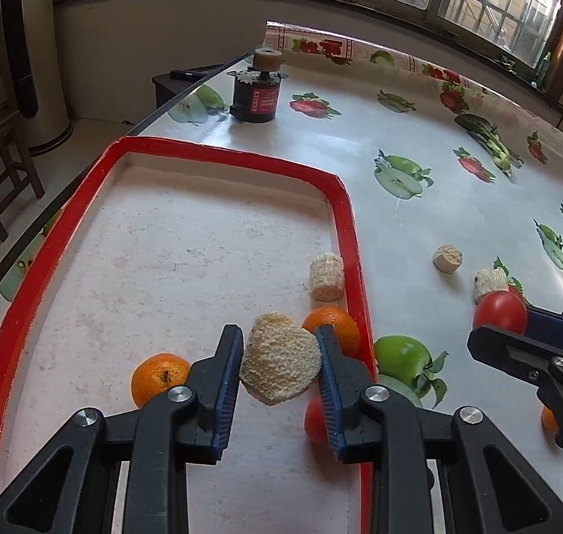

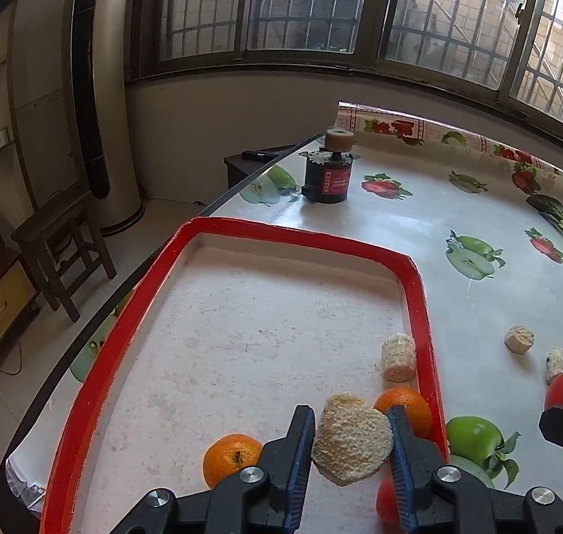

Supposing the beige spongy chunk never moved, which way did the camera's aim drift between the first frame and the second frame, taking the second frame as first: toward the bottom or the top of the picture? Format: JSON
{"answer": "the bottom"}
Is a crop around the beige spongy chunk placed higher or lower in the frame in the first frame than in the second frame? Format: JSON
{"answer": "higher"}
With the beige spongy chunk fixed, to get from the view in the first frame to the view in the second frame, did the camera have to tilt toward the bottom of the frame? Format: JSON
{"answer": "no"}
